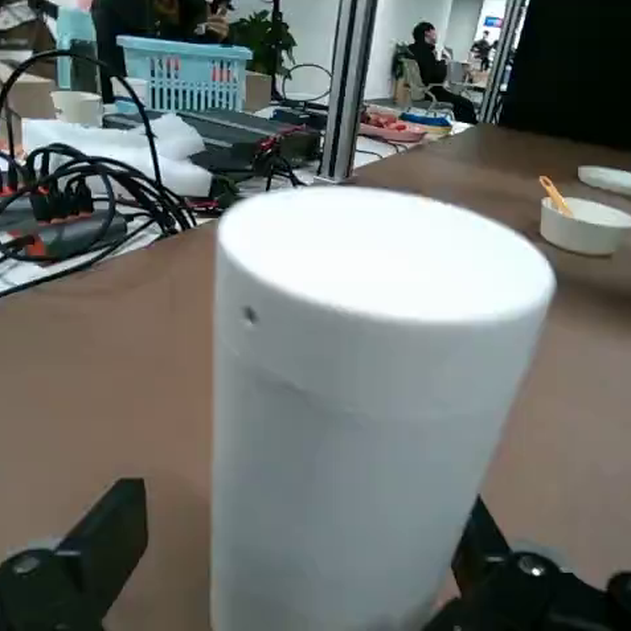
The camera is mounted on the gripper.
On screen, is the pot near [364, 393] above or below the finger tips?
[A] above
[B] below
[A] above
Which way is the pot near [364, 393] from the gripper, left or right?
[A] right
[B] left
[A] right
